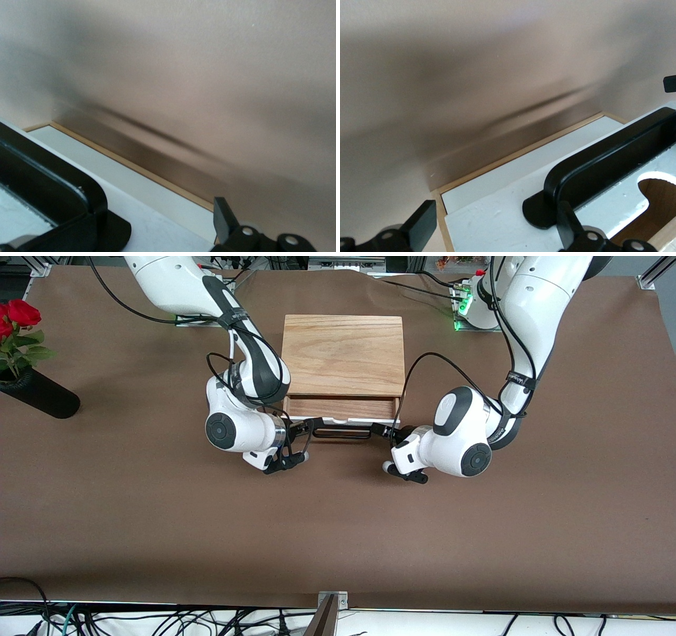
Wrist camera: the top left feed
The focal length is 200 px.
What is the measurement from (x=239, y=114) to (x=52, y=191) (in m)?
0.18

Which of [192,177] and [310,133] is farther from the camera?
[192,177]

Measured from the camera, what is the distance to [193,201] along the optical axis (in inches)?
10.53

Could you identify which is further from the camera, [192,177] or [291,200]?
[192,177]

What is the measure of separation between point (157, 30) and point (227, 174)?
0.19 m

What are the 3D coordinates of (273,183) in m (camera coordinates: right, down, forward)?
(0.117, 0.063, 0.227)

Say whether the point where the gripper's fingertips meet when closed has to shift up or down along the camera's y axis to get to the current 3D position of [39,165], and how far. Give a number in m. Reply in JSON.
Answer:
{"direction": "up", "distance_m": 0.033}

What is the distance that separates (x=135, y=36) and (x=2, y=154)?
176 millimetres

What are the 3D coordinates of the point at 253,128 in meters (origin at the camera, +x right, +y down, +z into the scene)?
(0.090, 0.002, 0.216)

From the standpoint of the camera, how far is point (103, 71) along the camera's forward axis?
0.28 metres

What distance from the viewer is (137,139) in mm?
291

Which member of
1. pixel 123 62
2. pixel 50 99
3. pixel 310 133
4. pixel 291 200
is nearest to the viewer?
pixel 310 133

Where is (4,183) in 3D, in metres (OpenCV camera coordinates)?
(-0.131, 0.045, 0.160)

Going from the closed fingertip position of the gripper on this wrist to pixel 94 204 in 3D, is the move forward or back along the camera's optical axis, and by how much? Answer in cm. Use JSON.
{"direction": "back", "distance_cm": 2.9}

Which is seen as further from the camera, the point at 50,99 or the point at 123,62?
the point at 50,99

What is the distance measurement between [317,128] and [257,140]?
54mm

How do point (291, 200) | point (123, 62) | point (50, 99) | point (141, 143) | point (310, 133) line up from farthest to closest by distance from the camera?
point (50, 99) → point (141, 143) → point (123, 62) → point (291, 200) → point (310, 133)

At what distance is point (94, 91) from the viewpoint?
11.64 inches

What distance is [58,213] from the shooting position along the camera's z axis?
14.5 cm

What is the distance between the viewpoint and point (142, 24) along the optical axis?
230 millimetres

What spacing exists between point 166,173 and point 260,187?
0.12m

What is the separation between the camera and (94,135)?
1.073ft

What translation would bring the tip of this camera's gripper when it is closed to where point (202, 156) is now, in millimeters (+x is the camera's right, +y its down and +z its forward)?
(52, -23, 91)

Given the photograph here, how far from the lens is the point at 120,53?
25.5 cm

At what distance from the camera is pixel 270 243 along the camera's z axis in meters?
0.10

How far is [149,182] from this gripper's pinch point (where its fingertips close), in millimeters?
125

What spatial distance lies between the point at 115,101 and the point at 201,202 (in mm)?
181
